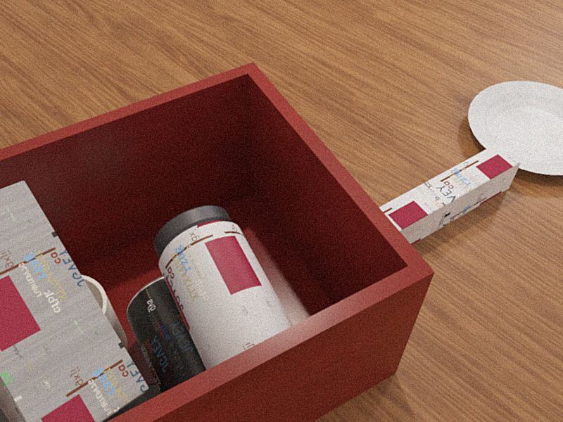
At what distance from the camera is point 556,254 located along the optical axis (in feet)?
1.929

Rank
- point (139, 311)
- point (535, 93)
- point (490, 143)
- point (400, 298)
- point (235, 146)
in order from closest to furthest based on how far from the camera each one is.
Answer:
point (400, 298)
point (139, 311)
point (235, 146)
point (490, 143)
point (535, 93)

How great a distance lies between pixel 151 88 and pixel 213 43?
0.413 ft

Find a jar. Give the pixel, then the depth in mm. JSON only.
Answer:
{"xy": [217, 284], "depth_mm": 400}

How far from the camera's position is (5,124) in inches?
28.16

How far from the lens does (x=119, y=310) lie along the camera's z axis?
54.6 cm

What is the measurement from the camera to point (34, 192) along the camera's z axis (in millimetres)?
480

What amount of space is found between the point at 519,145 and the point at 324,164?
1.169 ft

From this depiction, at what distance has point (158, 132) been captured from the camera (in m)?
0.503

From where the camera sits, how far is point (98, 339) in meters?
0.336

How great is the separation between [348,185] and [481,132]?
1.081 feet

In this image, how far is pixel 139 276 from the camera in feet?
1.872

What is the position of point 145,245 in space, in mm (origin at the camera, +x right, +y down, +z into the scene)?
(-143, 37, 594)

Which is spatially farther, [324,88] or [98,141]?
[324,88]

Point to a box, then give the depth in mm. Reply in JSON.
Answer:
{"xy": [452, 193], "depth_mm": 582}

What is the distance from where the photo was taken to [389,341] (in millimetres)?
433

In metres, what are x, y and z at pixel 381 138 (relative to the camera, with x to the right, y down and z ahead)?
(0.124, -0.090, 0.697)

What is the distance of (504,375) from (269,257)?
0.809ft

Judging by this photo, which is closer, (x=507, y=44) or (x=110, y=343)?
(x=110, y=343)
